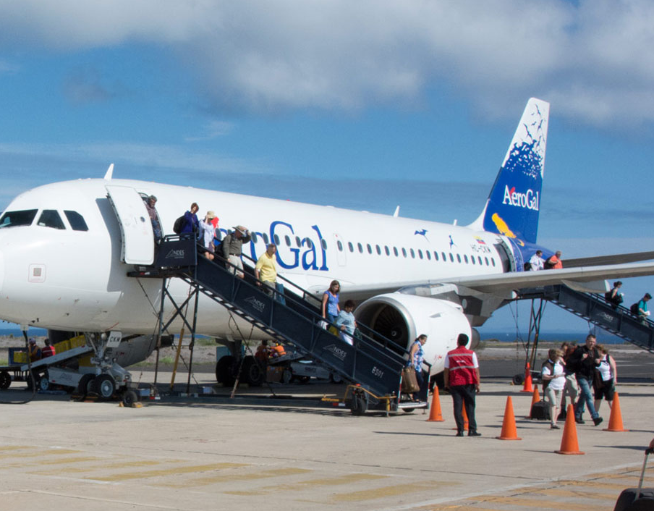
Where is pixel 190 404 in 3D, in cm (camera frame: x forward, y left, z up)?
(1874, 270, -296)

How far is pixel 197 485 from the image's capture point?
9.27 metres

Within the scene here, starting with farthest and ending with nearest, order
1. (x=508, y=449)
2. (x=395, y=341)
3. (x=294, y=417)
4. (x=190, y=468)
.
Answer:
(x=395, y=341), (x=294, y=417), (x=508, y=449), (x=190, y=468)

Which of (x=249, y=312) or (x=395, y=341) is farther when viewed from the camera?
(x=395, y=341)

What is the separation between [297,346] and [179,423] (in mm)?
3635

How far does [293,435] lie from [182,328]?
22.2ft

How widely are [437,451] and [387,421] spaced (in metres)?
4.02

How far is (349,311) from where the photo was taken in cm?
1856

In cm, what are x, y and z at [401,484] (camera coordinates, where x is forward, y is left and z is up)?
(946, -74, -227)

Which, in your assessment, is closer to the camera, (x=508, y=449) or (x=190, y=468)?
(x=190, y=468)

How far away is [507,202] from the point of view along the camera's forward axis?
1320 inches

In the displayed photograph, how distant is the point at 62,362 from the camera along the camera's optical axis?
21542 mm

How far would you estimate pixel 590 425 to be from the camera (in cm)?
1610

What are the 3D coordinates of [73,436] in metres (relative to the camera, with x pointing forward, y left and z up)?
(13.27, 3.57, -2.55)

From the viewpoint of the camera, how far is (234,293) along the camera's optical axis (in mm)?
18451

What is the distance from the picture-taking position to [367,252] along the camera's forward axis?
24317mm

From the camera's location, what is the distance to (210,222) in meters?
19.1

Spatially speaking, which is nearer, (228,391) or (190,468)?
(190,468)

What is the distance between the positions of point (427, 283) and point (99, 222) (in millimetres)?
7623

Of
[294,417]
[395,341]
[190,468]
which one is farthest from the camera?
[395,341]

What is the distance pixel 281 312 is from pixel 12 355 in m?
13.4

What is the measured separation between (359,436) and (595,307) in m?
17.1

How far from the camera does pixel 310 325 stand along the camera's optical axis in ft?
59.2
